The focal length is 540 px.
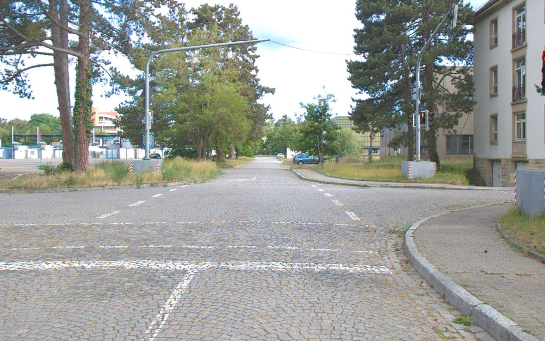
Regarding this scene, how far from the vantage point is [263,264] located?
25.4 ft

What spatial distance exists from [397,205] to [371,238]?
20.1 ft

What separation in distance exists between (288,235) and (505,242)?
3.76 metres

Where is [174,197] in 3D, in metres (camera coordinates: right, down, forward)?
(-3.33, 0.89, 18.62)

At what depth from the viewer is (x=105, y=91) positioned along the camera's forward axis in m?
34.2

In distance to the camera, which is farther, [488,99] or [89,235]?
[488,99]

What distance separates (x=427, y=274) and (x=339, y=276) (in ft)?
4.12

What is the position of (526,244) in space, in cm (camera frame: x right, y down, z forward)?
(388, 108, 822)

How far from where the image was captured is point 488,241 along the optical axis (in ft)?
29.6

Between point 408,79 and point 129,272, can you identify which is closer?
point 129,272

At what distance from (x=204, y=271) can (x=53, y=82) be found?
76.4 feet

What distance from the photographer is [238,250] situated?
28.5ft

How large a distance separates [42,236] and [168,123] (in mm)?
54219

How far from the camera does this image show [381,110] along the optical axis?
4268cm

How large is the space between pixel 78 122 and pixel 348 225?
1961cm

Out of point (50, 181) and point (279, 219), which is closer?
point (279, 219)

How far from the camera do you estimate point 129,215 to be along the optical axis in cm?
1352

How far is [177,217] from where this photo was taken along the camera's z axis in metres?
12.9

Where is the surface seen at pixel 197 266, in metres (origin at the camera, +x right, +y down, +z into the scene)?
(-1.03, 1.26, 7.55)

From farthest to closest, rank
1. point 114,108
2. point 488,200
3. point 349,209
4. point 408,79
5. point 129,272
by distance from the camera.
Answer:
1. point 114,108
2. point 408,79
3. point 488,200
4. point 349,209
5. point 129,272

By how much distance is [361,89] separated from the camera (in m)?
45.0

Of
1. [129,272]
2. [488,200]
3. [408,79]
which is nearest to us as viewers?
[129,272]

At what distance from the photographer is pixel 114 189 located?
927 inches
